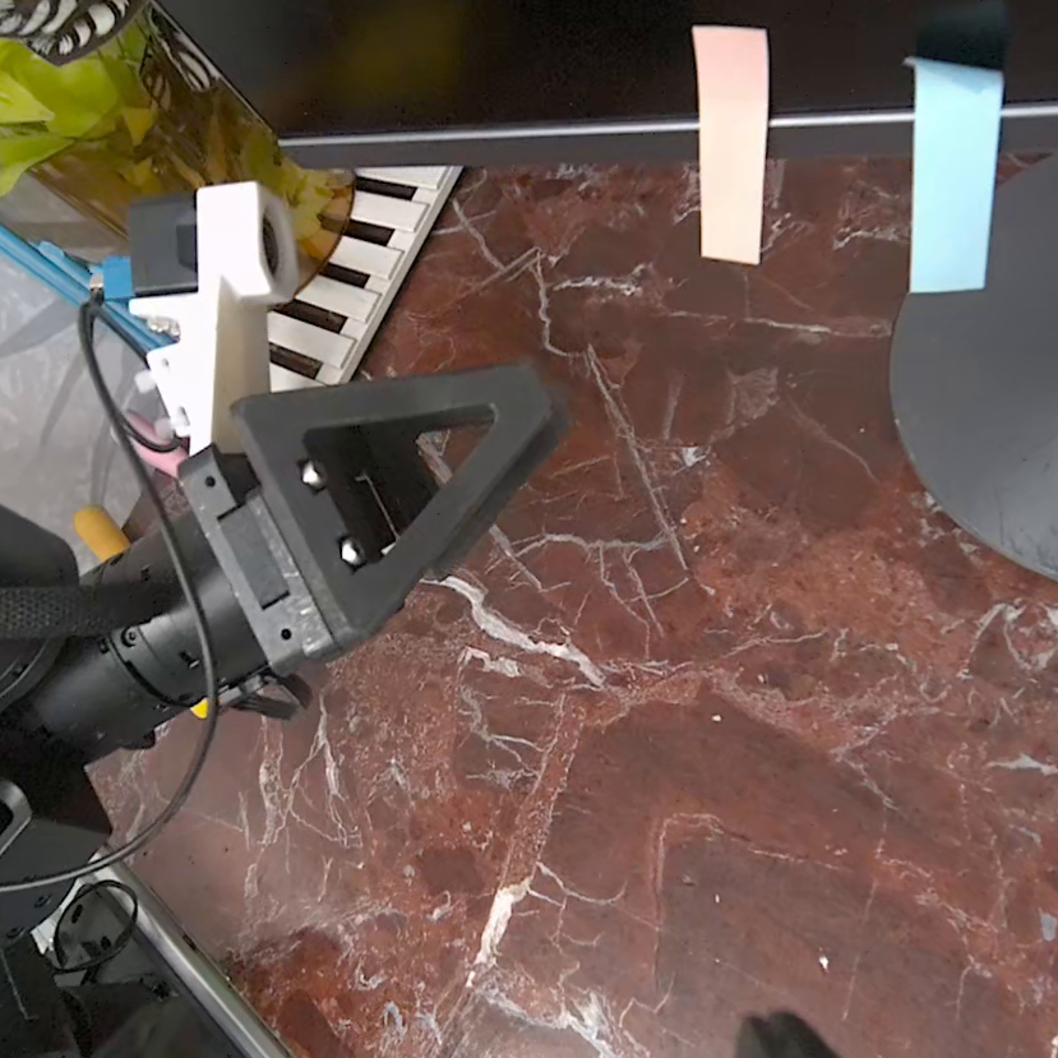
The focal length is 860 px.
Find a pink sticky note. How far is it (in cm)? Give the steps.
Position in the image: (731, 143)
Endpoints: (729, 27), (739, 263)
Size in pixels = sqrt((739 - 729)^2 + (263 - 27)^2) = 236 px
Actual size: about 7.1 cm
Distance = focal length * actual size / size in pixels = 860 * 7.1 / 236 = 25.9 cm
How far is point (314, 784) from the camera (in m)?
0.480
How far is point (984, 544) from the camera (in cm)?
35.6
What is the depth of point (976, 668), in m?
0.343
